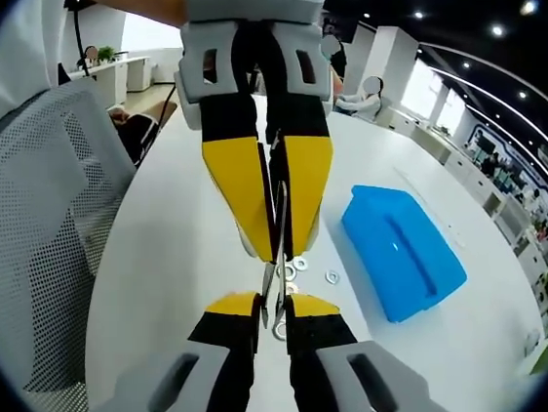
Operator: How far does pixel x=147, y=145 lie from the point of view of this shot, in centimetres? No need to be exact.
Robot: 67 centimetres, roughly.
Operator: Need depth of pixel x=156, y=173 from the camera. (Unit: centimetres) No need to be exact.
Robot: 25 centimetres from the camera.
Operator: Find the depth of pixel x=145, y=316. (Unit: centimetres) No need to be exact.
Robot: Roughly 12 centimetres.
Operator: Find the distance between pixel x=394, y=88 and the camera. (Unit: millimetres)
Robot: Pixel x=394, y=88 sits about 3283 millimetres away.
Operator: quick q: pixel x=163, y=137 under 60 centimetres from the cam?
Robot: Yes
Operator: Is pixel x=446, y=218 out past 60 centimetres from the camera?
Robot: No
